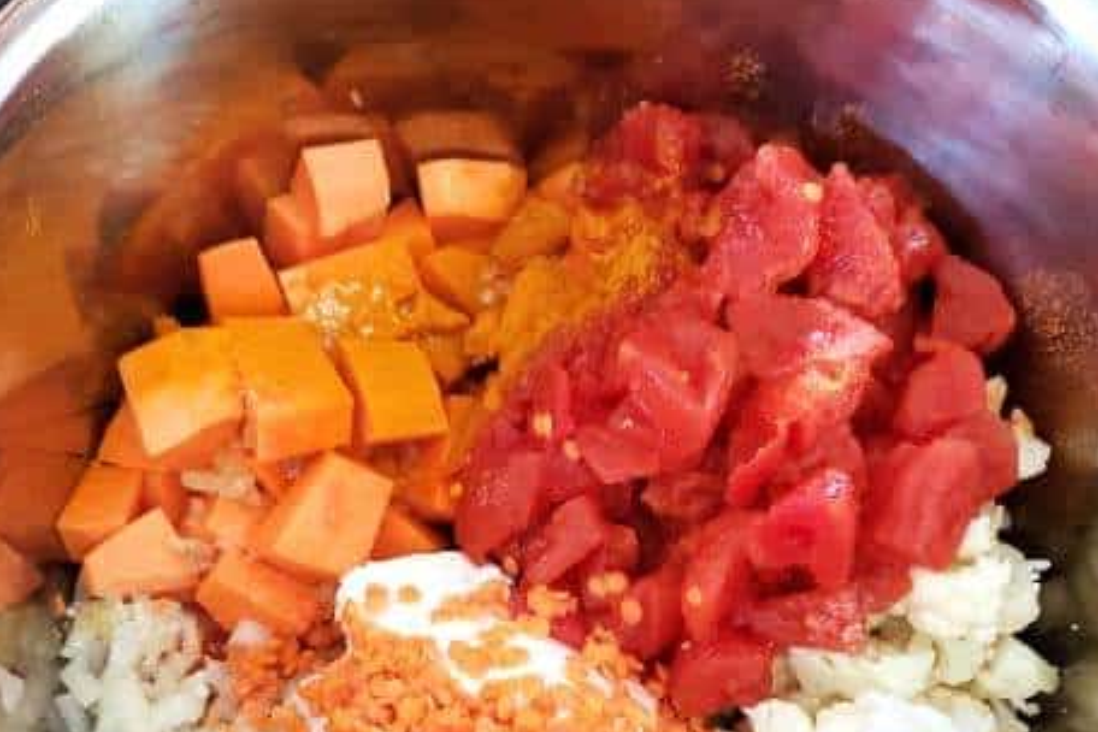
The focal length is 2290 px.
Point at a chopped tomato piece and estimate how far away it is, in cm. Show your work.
Position in the image: (766, 222)
Edges: (738, 294), (795, 150)
Size in pixels = √((795 - 738)² + (294 - 150)²) = 155 px
Actual size ≈ 3.1 cm
Depth = focal length × actual size / size in pixels = 2290 × 3.1 / 155 = 45.8 cm
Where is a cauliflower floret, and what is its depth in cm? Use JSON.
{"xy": [882, 730], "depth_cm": 43.8}
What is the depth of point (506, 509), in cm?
46.0
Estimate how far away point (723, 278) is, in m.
0.455
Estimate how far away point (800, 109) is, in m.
0.476
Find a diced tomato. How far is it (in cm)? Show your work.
Position in the image: (675, 384)
Edges: (665, 468), (682, 314)
Size in pixels = √((682 - 665)² + (468 - 314)²) = 155 px
Actual size ≈ 3.0 cm
Depth = focal length × actual size / size in pixels = 2290 × 3.0 / 155 = 44.3 cm
